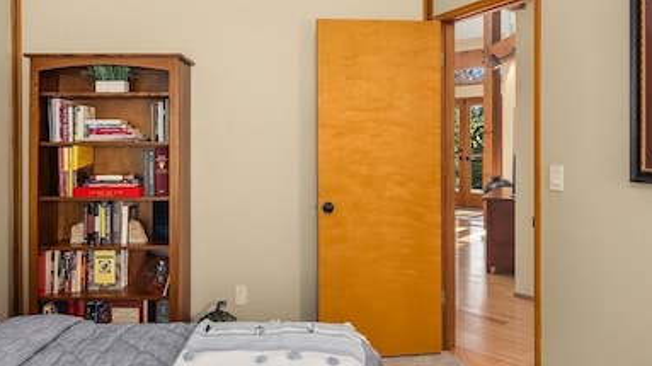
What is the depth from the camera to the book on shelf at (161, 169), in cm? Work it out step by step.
Edges: (161, 147), (161, 196)
Actual size across the line of sight ≈ 29.0 cm
Size in pixels = 196 - 147 = 49 px
Focal length ≈ 510 px
Depth = focal length * actual size / size in pixels = 510 * 29.0 / 49 = 301.8 cm
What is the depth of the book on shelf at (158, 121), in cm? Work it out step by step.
Edges: (160, 100), (159, 143)
Actual size across the line of sight ≈ 25.6 cm
Size in pixels = sqrt((160 - 159)^2 + (143 - 100)^2) = 43 px
Depth = focal length * actual size / size in pixels = 510 * 25.6 / 43 = 303.6 cm
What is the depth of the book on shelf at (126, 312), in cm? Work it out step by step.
Edges: (109, 315), (148, 311)
Actual size across the line of sight ≈ 22.5 cm
Size in pixels = sqrt((148 - 109)^2 + (315 - 311)^2) = 39 px
Depth = focal length * actual size / size in pixels = 510 * 22.5 / 39 = 294.2 cm
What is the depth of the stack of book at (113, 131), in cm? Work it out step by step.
Edges: (83, 132), (141, 132)
Actual size across the line of sight ≈ 34.1 cm
Size in pixels = 141 - 83 = 58 px
Depth = focal length * actual size / size in pixels = 510 * 34.1 / 58 = 299.8 cm
